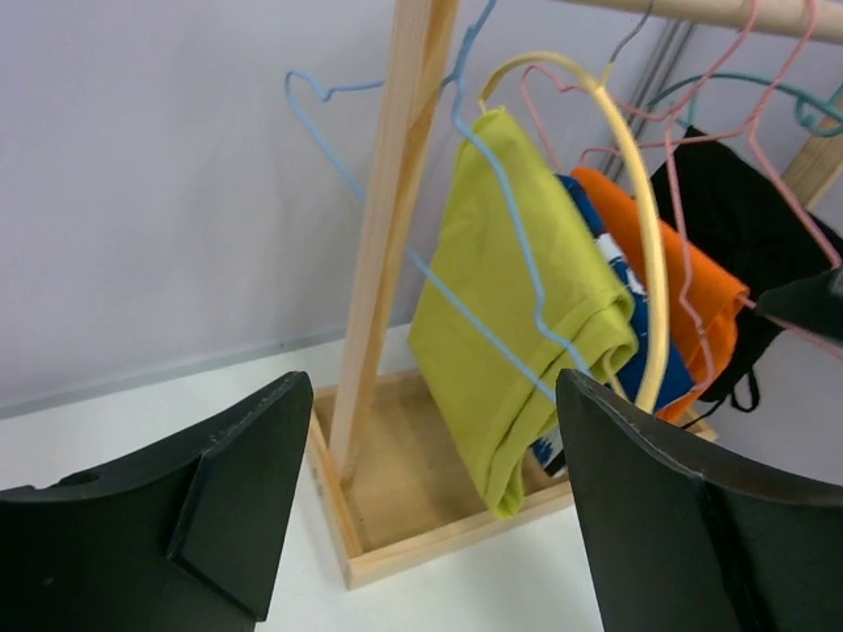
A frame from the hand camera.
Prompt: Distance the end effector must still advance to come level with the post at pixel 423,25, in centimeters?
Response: 21.4 cm

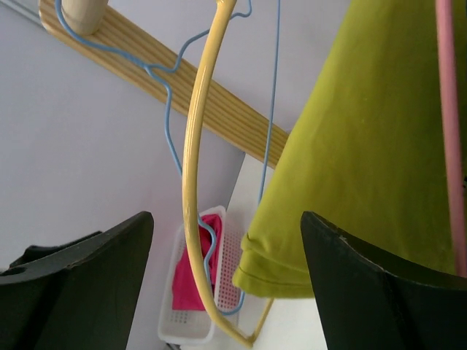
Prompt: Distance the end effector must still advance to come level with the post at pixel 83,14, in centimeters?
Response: 14.9 cm

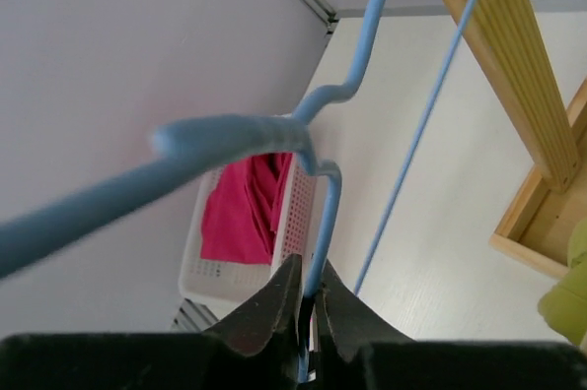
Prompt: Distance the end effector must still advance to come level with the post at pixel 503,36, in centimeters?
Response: 16.4 cm

